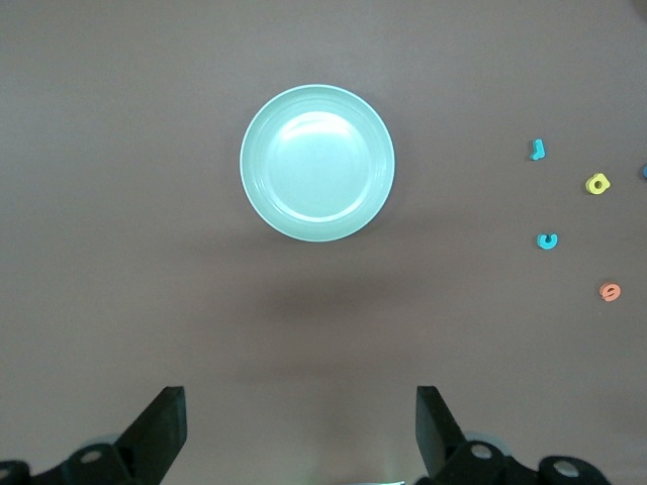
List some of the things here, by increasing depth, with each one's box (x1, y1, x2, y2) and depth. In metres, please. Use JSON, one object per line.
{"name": "turquoise plate", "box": [241, 85, 394, 241], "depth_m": 0.515}
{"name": "yellow plastic letter", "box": [585, 173, 611, 195], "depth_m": 0.530}
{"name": "blue plastic letter", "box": [537, 233, 558, 251], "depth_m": 0.546}

